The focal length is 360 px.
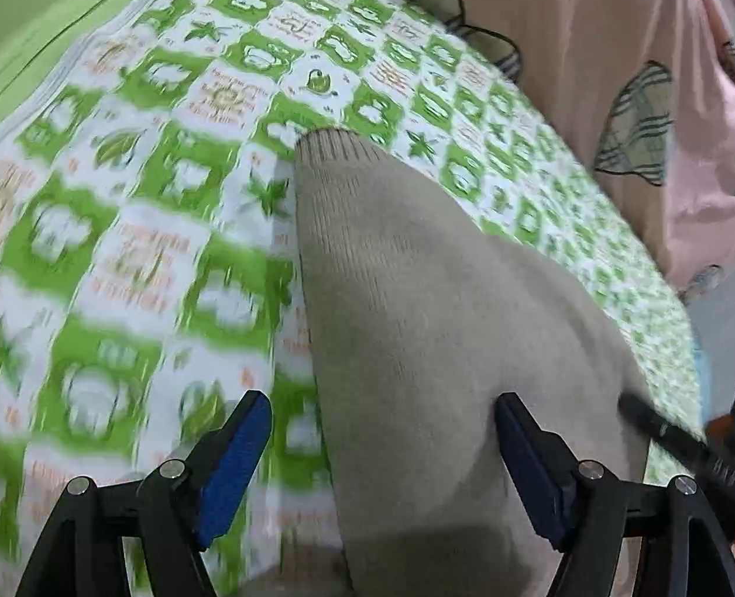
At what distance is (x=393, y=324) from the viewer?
0.395 feet

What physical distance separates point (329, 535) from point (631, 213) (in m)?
0.63

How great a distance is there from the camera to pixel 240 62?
0.530 feet

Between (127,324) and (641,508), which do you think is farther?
(127,324)

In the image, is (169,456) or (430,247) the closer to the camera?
(169,456)

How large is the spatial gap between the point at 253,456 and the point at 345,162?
0.12 metres

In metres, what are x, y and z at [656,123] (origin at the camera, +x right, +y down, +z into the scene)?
(0.391, -0.242, 0.331)

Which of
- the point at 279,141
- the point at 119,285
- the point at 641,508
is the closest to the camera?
the point at 641,508

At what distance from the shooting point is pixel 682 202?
1.481 feet

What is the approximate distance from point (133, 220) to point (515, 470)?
0.524ft

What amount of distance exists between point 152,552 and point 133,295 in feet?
0.29

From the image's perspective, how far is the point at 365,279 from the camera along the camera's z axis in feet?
0.42

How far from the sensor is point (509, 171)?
29.5 cm

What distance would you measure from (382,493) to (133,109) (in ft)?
0.62

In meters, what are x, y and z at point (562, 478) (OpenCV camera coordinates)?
(0.047, 0.044, 0.071)

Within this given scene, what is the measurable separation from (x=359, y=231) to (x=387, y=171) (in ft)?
0.11

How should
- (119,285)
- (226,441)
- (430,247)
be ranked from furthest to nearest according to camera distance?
(430,247) → (119,285) → (226,441)

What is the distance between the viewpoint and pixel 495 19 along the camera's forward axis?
0.913ft

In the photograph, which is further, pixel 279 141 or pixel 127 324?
pixel 279 141

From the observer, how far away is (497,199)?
0.27m

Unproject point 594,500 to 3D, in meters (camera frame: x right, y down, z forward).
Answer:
(0.049, 0.045, 0.059)

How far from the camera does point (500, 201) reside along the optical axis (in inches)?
10.64

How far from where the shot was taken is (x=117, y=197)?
11.3 cm
